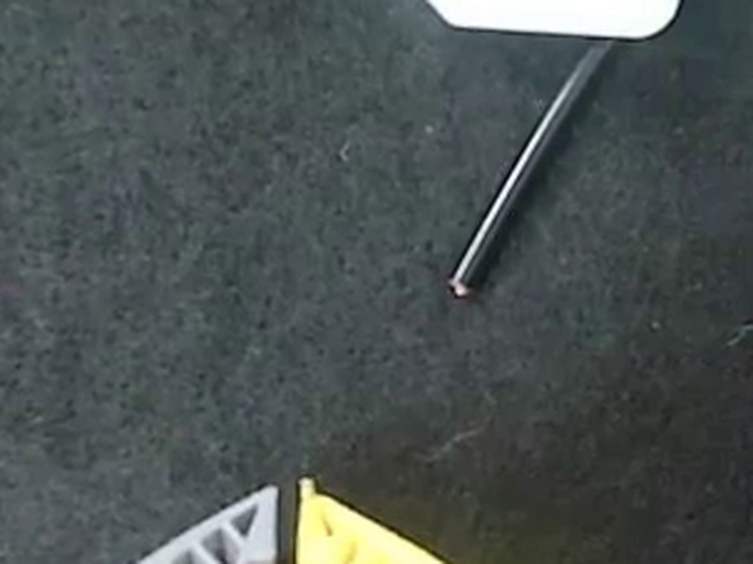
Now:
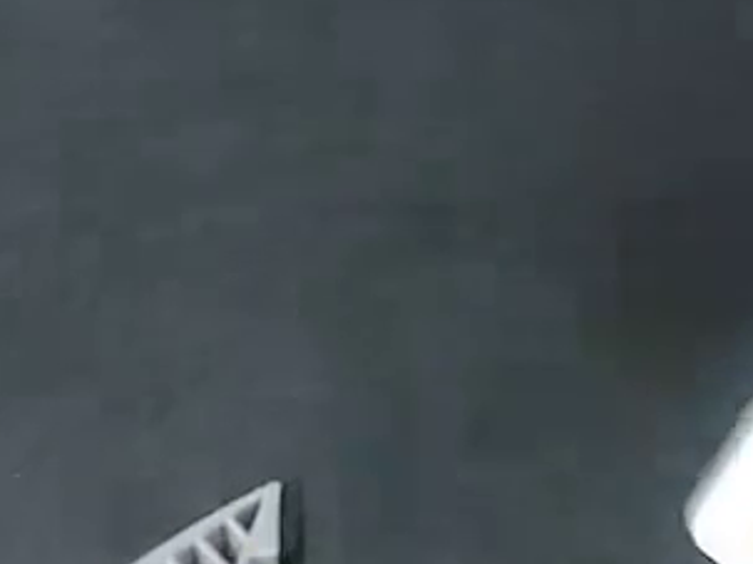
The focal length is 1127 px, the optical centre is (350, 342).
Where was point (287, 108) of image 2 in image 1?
out of view
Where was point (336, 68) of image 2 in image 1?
out of view
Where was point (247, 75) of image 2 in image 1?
out of view
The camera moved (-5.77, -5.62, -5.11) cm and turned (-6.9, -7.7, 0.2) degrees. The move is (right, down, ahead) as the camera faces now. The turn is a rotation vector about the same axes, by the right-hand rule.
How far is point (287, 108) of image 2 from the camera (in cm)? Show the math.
Match in image 1: out of view, so can't triangulate
Depth ≈ 19.5 cm
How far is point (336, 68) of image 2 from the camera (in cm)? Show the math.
Match in image 1: out of view, so can't triangulate
Depth ≈ 19.3 cm
